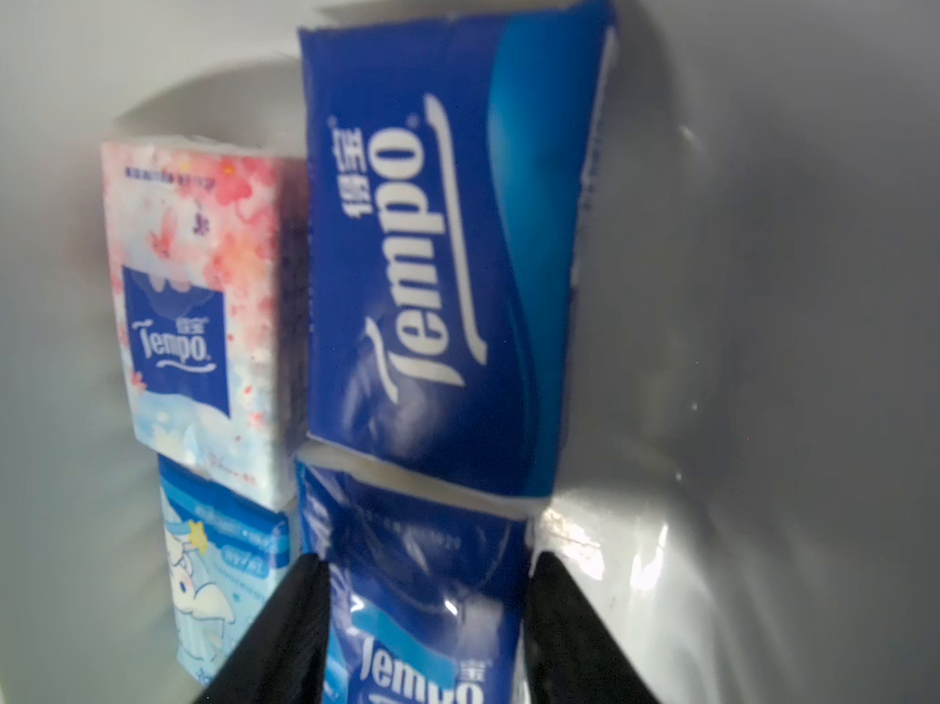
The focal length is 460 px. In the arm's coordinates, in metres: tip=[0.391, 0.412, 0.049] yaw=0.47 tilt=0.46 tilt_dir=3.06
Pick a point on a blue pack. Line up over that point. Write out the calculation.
Blue pack: at (424, 630)
Going straight down, the gripper lands at: (423, 570)
Gap right in the picture ≈ 0.003 m
Gap up in the picture ≈ -0.008 m
Picture right, in the arm's axes = (cos(yaw), sin(yaw)) = (cos(0.47), sin(0.47)) = (0.892, 0.453)
Picture up, in the arm's axes = (-sin(yaw), cos(yaw)) = (-0.453, 0.892)
Move = gap right * picture right + gap up * picture up = 0.003 * (0.892, 0.453) + (-0.008) * (-0.453, 0.892) = (0.006, -0.006) m
Goal = tip + move = (0.391, 0.412) + (0.006, -0.006) = (0.397, 0.406) m
Length of the move = sqrt(0.006^2 + (-0.006)^2) = 0.008 m
Already lined up (within 0.02 m)? 0.008 < 0.02, so yes
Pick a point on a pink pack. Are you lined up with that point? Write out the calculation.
Pink pack: at (200, 315)
Going straight down, the gripper lands at: (423, 570)
Gap right in the picture ≈ -0.048 m
Gap up in the picture ≈ 0.048 m
Picture right, in the arm's axes = (cos(yaw), sin(yaw)) = (cos(0.47), sin(0.47)) = (0.892, 0.453)
Picture up, in the arm's axes = (-sin(yaw), cos(yaw)) = (-0.453, 0.892)
Move = gap right * picture right + gap up * picture up = -0.048 * (0.892, 0.453) + 0.048 * (-0.453, 0.892) = (-0.065, 0.021) m
Goal = tip + move = (0.391, 0.412) + (-0.065, 0.021) = (0.326, 0.433) m
Length of the move = sqrt((-0.065)^2 + 0.021^2) = 0.068 m
Lined up (within 0.02 m)? 0.068 >= 0.02, so no
